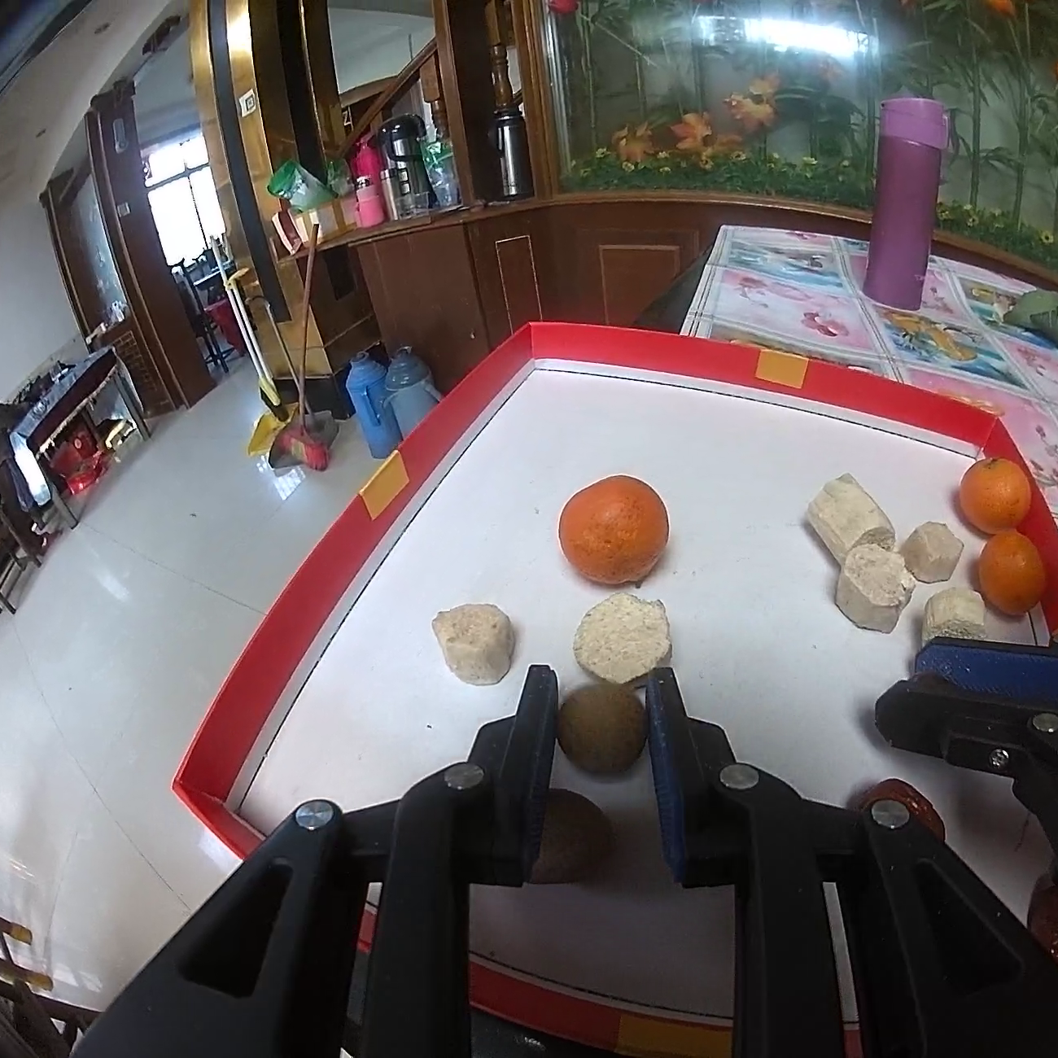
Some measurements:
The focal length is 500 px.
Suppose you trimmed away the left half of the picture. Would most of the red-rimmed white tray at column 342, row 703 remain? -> No
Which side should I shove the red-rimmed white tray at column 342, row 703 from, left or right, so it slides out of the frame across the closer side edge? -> Right
